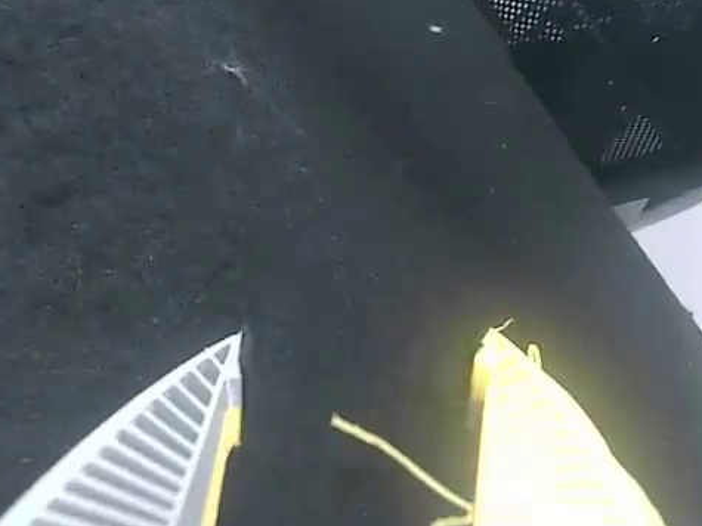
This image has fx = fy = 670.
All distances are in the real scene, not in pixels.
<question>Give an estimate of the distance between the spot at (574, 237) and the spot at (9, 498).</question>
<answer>303 mm</answer>
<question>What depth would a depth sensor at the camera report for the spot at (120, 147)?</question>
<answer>213 mm</answer>
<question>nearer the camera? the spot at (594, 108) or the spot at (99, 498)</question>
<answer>the spot at (99, 498)</answer>
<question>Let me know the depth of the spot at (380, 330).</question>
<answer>252 mm</answer>
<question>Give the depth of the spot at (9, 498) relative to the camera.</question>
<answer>156 mm</answer>
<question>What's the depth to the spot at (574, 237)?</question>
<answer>371 mm</answer>
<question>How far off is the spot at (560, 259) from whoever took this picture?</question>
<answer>353 mm</answer>
